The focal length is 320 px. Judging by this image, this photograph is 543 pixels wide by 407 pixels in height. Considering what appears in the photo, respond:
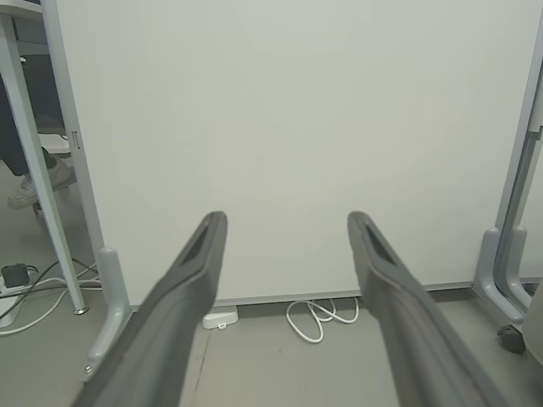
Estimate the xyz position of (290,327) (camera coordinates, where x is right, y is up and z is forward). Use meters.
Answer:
(0.052, -0.325, 0.834)

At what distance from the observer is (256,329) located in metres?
0.838

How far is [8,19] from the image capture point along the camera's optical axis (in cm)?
74.2

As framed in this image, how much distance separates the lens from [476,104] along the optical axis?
26.03 inches

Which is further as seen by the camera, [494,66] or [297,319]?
[297,319]

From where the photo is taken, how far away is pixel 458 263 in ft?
2.673

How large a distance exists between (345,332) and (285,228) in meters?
0.317

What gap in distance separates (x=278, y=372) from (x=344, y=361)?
153 mm

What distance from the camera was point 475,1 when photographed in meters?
0.587

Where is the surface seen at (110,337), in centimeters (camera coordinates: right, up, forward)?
(-36.0, -30.2, 74.1)

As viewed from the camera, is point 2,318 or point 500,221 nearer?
point 500,221

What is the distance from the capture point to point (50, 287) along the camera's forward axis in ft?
3.498

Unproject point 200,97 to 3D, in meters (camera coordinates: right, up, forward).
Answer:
(-0.143, 0.216, 0.654)

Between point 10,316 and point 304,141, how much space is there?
953 millimetres

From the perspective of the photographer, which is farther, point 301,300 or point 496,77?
point 301,300

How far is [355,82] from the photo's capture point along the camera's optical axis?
0.645 m

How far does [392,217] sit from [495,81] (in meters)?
0.376

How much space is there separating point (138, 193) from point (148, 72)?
0.259 metres

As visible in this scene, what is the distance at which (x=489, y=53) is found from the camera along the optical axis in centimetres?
62.2

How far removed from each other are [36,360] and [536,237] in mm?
1308

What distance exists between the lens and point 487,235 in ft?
2.563

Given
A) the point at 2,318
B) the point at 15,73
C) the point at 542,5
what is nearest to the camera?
the point at 542,5

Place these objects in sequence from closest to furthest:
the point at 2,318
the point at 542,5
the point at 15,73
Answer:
the point at 542,5 < the point at 15,73 < the point at 2,318
